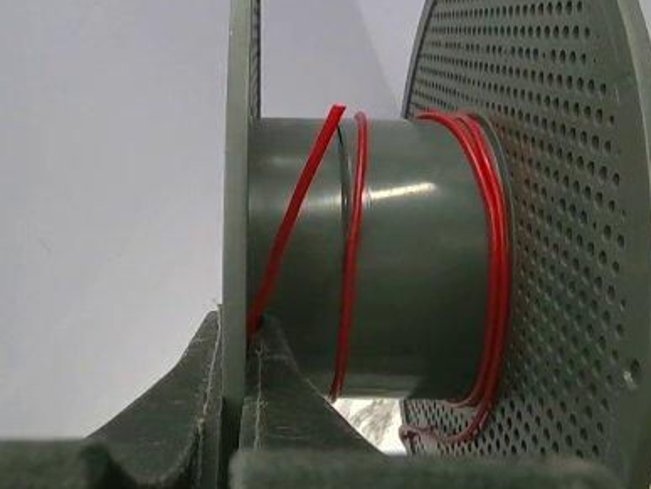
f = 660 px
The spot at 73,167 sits 0.679 m from the camera.
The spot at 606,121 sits 0.122 m from the camera.
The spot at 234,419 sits 0.090 m from the camera.
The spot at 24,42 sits 0.609 m from the camera.
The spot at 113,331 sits 0.774 m from the camera.
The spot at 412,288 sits 0.160 m from the camera.
